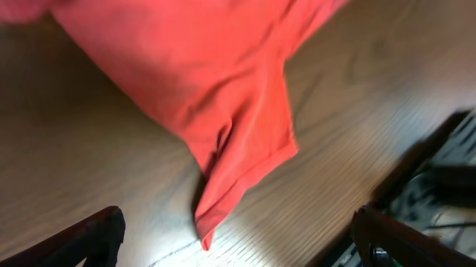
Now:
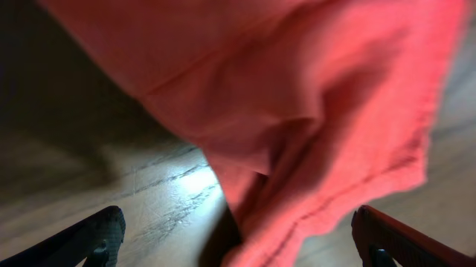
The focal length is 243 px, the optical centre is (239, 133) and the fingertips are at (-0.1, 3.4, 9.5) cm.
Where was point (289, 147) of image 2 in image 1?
[221, 139]
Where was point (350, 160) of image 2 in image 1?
[255, 145]
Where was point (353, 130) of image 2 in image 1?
[246, 129]
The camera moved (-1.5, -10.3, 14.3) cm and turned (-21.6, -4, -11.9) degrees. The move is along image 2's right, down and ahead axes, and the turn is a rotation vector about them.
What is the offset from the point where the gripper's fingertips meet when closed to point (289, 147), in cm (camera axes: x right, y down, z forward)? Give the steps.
In image 1: (221, 139)
Lens distortion: small
Corrected for the turn = (221, 139) rotated by (21.6, 4, 11.9) degrees = (247, 42)
Shift in y = 42 - 147 = -105 px
Pixels from centre = 42 - 133 = -91 px
Depth = (focal length * move down - pixels from centre * move ahead) / shift = (243 * (-10.3) - (-91) * 14.3) / (-105) = (-2502.9 - (-1301.3)) / (-105) = -1201.6 / (-105) = 11.4 cm
Right of the camera = (x - centre x) * depth / focal length = (289 - 239) * 11.4 / 243 = 2.3 cm
Down from the camera = (y - centre y) * depth / focal length = (147 - 133) * 11.4 / 243 = 0.7 cm
From the fingertips = (right, down, depth) - fingertips = (2.3, 0.7, 11.4) - (-0.1, 3.4, 9.5) = (2.4, -2.7, 1.9) cm
Would closing now pinch that exact spot? no
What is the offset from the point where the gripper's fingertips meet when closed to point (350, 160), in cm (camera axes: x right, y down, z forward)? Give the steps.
In image 1: (255, 145)
Lens distortion: small
Corrected for the turn = (255, 145) rotated by (21.6, 4, 11.9) degrees = (280, 56)
Shift in y = 56 - 160 = -104 px
Pixels from centre = 56 - 133 = -77 px
Depth = (focal length * move down - pixels from centre * move ahead) / shift = (243 * (-10.3) - (-77) * 14.3) / (-104) = (-2502.9 - (-1101.1)) / (-104) = -1401.8 / (-104) = 13.5 cm
Right of the camera = (x - centre x) * depth / focal length = (350 - 239) * 13.5 / 243 = 6.2 cm
Down from the camera = (y - centre y) * depth / focal length = (160 - 133) * 13.5 / 243 = 1.5 cm
From the fingertips = (right, down, depth) - fingertips = (6.2, 1.5, 13.5) - (-0.1, 3.4, 9.5) = (6.3, -1.9, 4.0) cm
Would closing now pinch that exact spot? no
